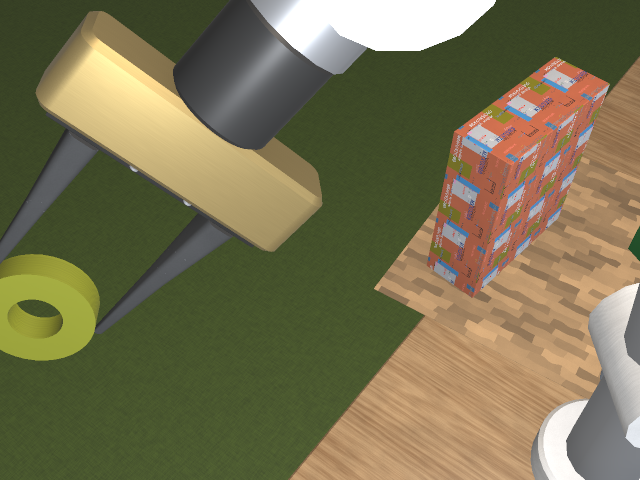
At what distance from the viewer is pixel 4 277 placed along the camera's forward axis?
429mm

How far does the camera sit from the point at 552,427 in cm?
67.3

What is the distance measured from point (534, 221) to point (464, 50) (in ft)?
5.108

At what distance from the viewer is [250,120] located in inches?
14.22

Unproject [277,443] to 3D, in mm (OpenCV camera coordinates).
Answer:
(-80, 383, 1405)

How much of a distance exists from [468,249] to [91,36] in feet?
1.668

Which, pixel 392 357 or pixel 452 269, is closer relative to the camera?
pixel 392 357

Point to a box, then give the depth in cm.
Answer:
(512, 173), 67.7 cm

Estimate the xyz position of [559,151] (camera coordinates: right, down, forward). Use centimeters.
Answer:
(23.9, -8.8, 74.6)

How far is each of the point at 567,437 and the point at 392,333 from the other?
91.2cm

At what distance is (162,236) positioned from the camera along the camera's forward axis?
1.740 metres

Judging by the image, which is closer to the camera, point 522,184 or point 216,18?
point 216,18

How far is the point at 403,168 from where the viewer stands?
1.912 m

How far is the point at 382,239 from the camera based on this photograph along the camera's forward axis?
5.742 feet

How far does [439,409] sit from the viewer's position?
72.1 cm

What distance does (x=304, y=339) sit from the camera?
1561mm

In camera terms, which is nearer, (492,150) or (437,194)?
(492,150)

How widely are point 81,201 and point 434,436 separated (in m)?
1.331
